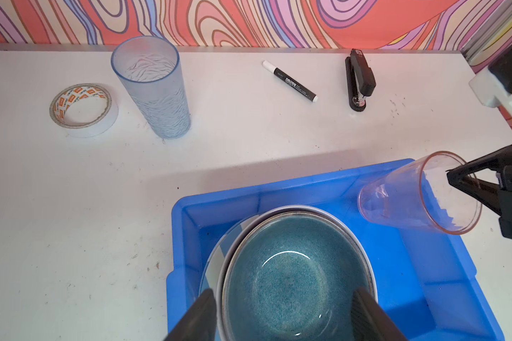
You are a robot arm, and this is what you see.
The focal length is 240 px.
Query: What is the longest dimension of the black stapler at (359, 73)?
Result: 0.135 m
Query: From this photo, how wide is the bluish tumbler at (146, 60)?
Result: 0.078 m
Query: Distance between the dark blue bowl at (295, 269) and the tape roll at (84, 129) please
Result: 0.394 m
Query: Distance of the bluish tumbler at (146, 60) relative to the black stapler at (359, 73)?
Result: 0.400 m
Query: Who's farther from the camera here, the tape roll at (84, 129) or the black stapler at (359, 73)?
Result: the black stapler
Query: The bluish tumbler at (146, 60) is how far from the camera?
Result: 0.354 m
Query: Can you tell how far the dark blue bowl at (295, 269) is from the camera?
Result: 0.278 m
